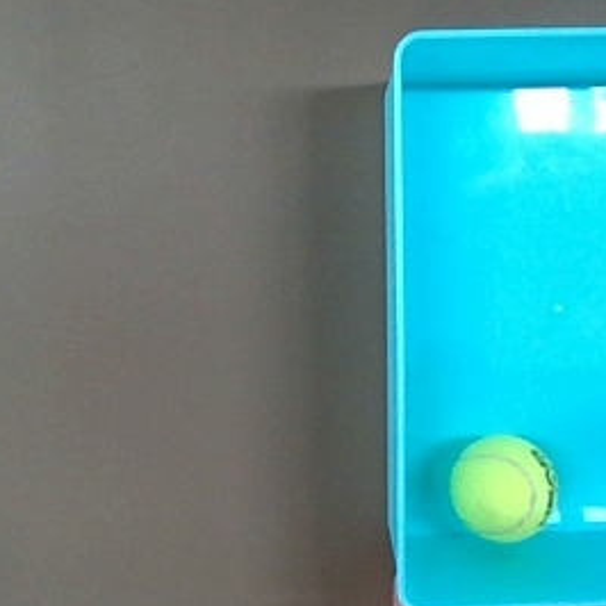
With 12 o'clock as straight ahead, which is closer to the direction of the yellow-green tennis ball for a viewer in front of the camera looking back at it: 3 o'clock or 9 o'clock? 9 o'clock
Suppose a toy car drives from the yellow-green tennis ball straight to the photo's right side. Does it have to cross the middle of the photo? no
